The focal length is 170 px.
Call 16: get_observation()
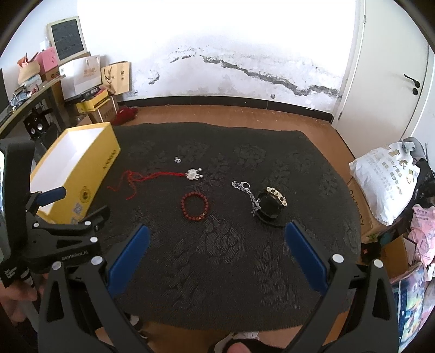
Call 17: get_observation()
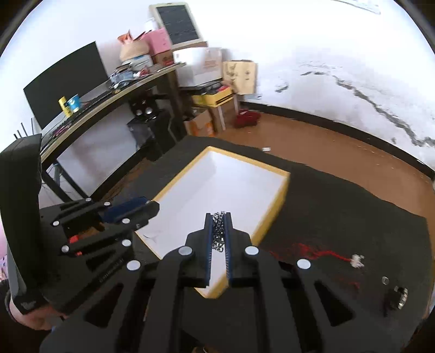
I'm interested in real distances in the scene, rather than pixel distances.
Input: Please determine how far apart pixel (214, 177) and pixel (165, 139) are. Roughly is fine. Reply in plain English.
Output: It comes to 83 cm.
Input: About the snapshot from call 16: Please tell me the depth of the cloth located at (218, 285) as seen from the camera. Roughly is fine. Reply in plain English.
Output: Roughly 24 cm from the viewpoint.
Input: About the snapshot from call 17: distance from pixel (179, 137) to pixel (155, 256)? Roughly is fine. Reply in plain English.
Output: Roughly 107 cm.
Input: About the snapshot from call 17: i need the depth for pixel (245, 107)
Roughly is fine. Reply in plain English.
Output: Maybe 173 cm.
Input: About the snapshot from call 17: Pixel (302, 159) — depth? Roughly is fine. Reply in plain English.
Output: 112 cm.
